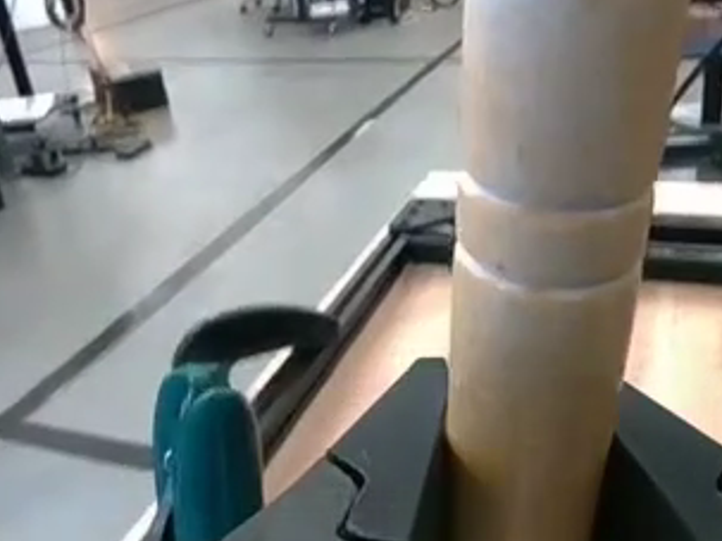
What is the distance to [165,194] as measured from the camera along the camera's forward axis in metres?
3.268

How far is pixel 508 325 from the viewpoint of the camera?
72 millimetres

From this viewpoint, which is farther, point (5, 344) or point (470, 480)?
point (5, 344)

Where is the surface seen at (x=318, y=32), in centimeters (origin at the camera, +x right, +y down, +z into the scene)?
(-28.0, -161.7, 529.4)

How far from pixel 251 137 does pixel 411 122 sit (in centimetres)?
77.7

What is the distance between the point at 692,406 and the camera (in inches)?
15.80

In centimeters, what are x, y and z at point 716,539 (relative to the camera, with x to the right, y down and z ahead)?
(2.8, 2.2, 5.9)

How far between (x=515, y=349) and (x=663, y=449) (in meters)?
0.019

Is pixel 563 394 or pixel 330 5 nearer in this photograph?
pixel 563 394

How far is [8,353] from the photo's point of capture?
2284 mm

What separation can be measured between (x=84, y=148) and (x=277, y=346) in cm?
363.6

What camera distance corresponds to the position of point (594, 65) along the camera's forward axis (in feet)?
0.197

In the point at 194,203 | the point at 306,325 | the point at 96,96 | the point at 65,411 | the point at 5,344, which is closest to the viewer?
the point at 306,325

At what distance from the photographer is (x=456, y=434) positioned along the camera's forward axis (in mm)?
82

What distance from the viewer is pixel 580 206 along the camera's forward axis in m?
0.065

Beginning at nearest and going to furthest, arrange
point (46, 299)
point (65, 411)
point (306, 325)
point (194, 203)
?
point (306, 325)
point (65, 411)
point (46, 299)
point (194, 203)

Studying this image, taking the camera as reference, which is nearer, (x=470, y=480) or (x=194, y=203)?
(x=470, y=480)

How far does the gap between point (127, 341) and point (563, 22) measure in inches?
90.97

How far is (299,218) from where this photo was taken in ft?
9.513

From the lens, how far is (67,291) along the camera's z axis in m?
2.585

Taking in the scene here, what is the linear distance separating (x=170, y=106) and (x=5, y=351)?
7.870ft

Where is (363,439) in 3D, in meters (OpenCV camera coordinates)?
(0.000, 0.017, 0.080)

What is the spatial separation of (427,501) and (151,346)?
222.9cm
